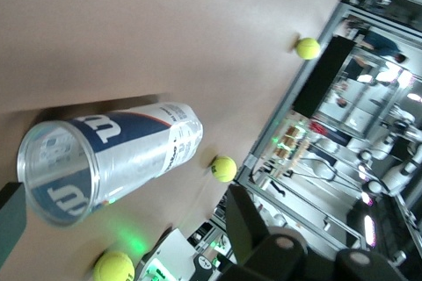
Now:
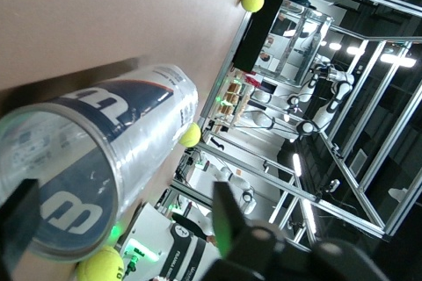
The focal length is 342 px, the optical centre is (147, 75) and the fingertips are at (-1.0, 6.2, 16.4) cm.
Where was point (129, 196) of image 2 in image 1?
[106, 195]
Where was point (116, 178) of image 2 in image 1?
[93, 179]
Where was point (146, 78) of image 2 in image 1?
[149, 113]
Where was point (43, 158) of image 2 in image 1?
[63, 159]
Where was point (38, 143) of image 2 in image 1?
[61, 148]
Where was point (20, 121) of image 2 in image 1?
[47, 130]
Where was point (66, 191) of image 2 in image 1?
[74, 186]
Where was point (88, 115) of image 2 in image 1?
[86, 133]
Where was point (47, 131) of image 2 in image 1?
[69, 141]
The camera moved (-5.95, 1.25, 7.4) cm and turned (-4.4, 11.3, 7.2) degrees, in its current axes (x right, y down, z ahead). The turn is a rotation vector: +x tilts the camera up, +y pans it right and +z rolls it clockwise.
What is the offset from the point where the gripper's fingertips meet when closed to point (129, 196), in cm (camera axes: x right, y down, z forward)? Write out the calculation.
In image 1: (106, 195)
Lens distortion: small
With the camera's turn undone = (106, 195) rotated by (4.4, -11.3, -7.2) degrees = (51, 179)
Shift in x = 51 - 129 = -78 px
Pixels from centre = 51 - 147 = -96 px
Depth = (focal length * move right - pixels from centre * move ahead) / shift = (342 * (-5.95) - (-96) * 7.4) / (-78) = (-2034.9 - (-710.4)) / (-78) = -1324.5 / (-78) = 17.0 cm
Right of the camera = (x - centre x) * depth / focal length = (129 - 147) * 17.0 / 342 = -0.9 cm
Down from the camera = (y - centre y) * depth / focal length = (196 - 75) * 17.0 / 342 = 6.0 cm
From the fingertips = (right, down, depth) - fingertips = (-0.9, 6.0, 17.0) - (-1.0, 6.2, 16.4) = (0.1, -0.2, 0.6) cm
If I closed now, would that point be between the fingertips? yes
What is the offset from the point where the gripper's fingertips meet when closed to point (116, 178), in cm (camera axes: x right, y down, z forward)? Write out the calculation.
In image 1: (93, 179)
Lens distortion: small
With the camera's turn undone = (93, 179) rotated by (4.4, -11.3, -7.2) degrees = (35, 166)
Shift in x = 35 - 116 = -81 px
Pixels from centre = 35 - 147 = -112 px
Depth = (focal length * move right - pixels from centre * move ahead) / shift = (342 * (-5.95) - (-112) * 7.4) / (-81) = (-2034.9 - (-828.8)) / (-81) = -1206.1 / (-81) = 14.9 cm
Right of the camera = (x - centre x) * depth / focal length = (116 - 147) * 14.9 / 342 = -1.4 cm
Down from the camera = (y - centre y) * depth / focal length = (178 - 75) * 14.9 / 342 = 4.5 cm
From the fingertips = (right, down, depth) - fingertips = (-1.4, 4.5, 14.9) - (-1.0, 6.2, 16.4) = (-0.4, -1.7, -1.5) cm
If I closed now, would that point be between the fingertips? no
